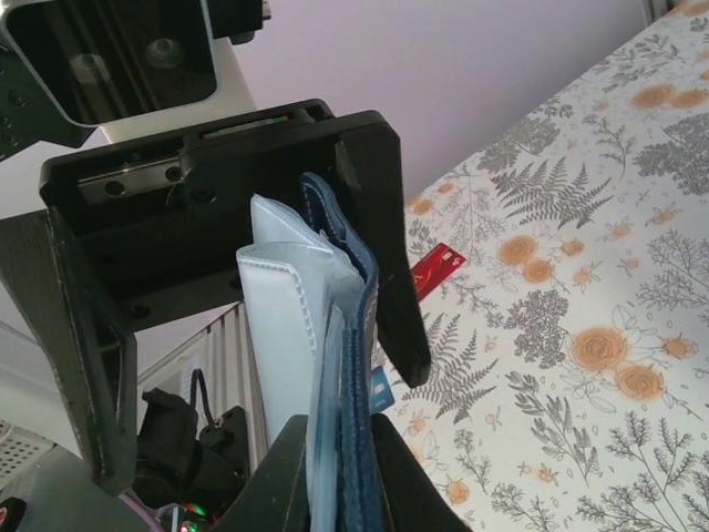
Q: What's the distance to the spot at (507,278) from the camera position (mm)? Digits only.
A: 493
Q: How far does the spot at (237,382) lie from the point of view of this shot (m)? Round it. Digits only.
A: 0.63
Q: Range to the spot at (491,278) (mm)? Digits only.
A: 506
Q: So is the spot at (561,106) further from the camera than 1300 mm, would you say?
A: No
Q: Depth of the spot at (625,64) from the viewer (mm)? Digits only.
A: 605
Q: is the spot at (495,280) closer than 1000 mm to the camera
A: Yes
